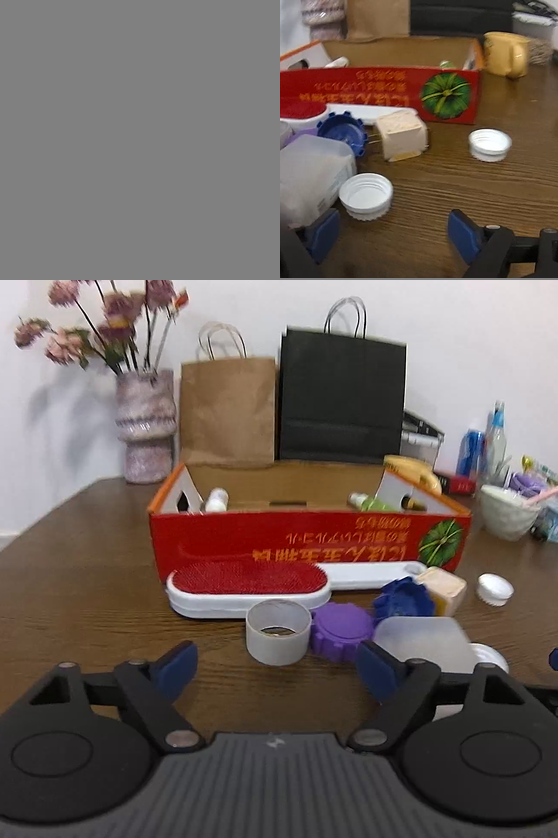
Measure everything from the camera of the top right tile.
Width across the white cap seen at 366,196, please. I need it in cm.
4.1 centimetres
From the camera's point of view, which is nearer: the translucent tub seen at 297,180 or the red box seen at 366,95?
the translucent tub
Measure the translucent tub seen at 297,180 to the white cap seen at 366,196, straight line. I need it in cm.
5.4 centimetres
